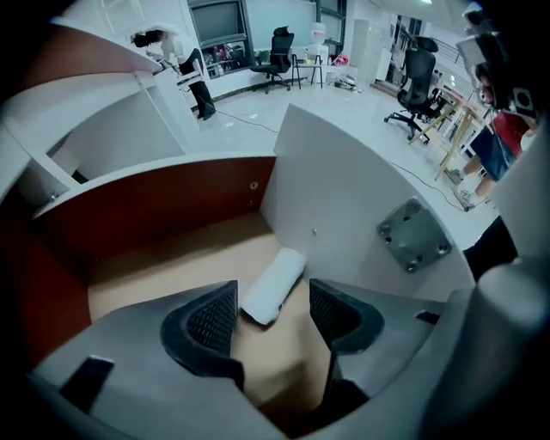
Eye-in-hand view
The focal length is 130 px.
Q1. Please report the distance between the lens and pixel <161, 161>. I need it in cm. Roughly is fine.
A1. around 8 centimetres

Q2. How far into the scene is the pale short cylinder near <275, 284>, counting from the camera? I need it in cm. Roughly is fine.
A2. around 13 centimetres

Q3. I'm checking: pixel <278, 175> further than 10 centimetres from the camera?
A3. yes

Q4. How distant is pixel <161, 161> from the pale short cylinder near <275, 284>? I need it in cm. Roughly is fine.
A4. around 16 centimetres

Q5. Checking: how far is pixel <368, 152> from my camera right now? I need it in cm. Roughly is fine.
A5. around 8 centimetres

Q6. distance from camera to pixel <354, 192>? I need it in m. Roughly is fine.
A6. around 0.10 metres

